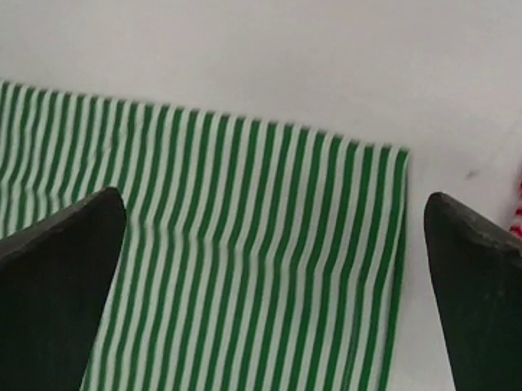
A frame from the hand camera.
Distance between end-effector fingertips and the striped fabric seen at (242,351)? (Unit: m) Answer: about 0.202 m
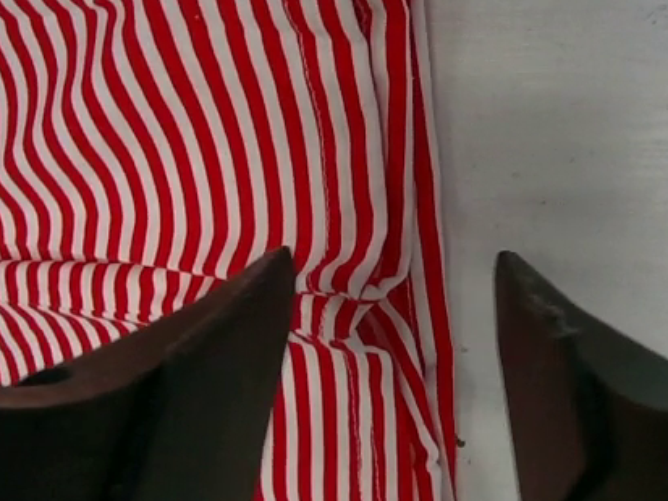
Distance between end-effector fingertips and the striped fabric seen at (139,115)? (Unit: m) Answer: about 0.091 m
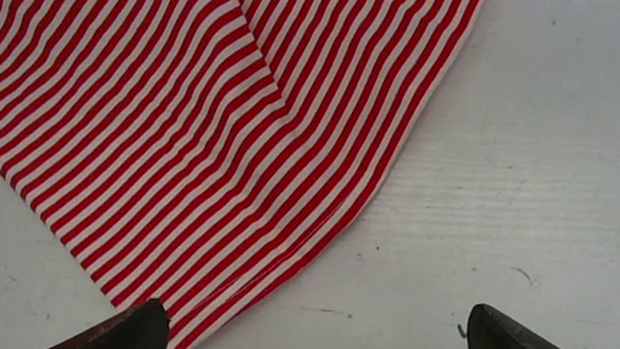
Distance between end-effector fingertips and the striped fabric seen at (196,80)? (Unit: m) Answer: about 0.208 m
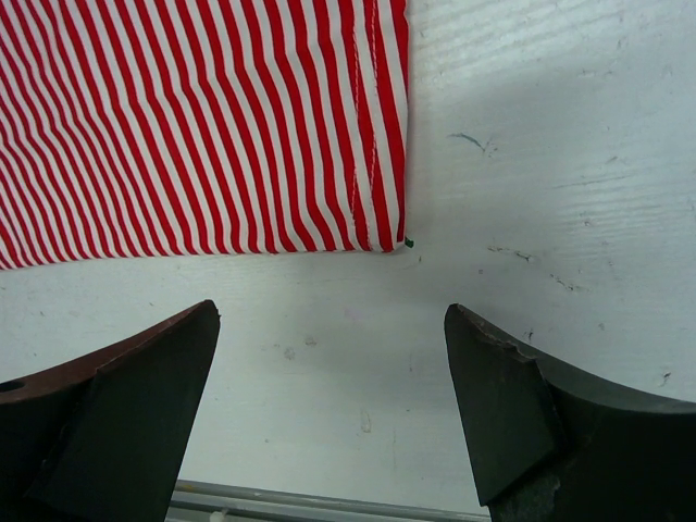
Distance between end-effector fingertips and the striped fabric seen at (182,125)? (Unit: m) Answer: about 0.111 m
